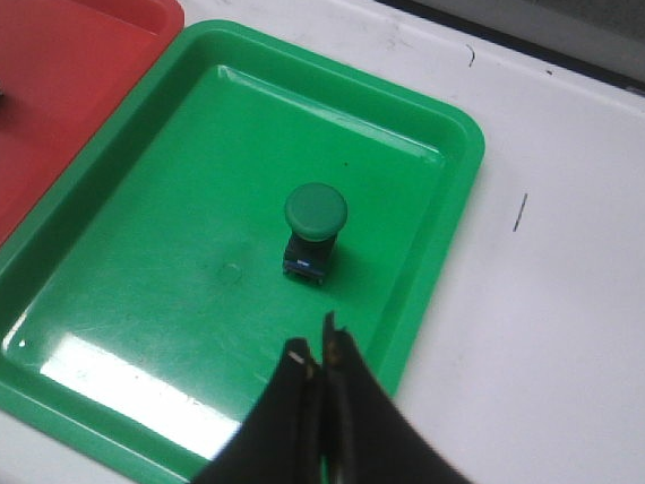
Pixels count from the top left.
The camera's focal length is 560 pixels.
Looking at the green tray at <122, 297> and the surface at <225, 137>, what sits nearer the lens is the green tray at <122, 297>.
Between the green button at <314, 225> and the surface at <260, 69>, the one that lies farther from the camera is the surface at <260, 69>.
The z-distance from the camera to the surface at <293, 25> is 505 mm.
